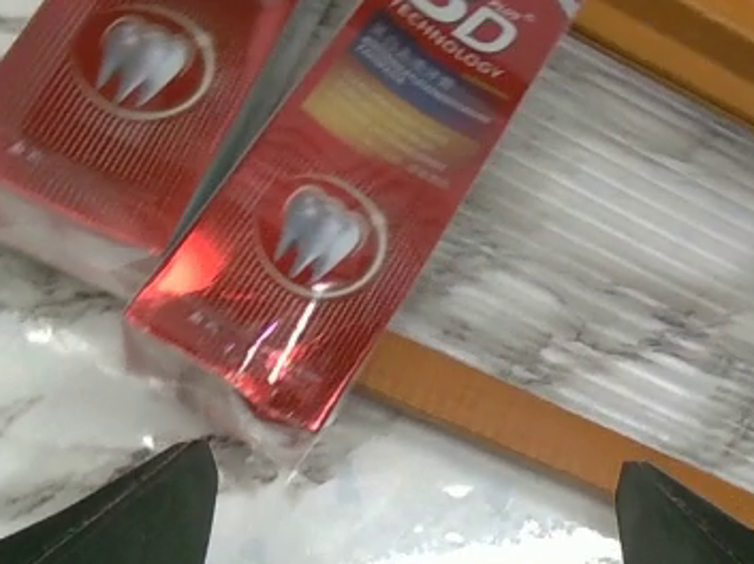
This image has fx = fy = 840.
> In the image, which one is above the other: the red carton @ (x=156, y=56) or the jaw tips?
the red carton @ (x=156, y=56)
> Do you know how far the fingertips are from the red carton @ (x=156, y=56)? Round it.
14 cm
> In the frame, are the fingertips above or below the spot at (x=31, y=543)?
above
